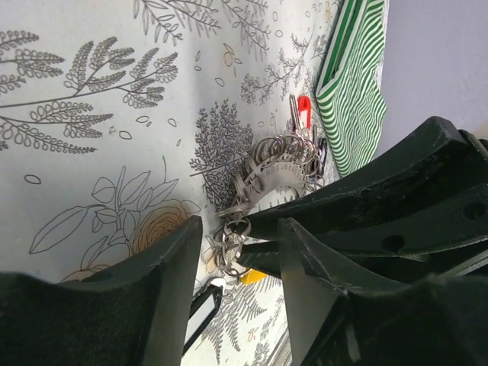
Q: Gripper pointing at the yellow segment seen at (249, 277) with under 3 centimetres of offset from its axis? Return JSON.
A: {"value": false}
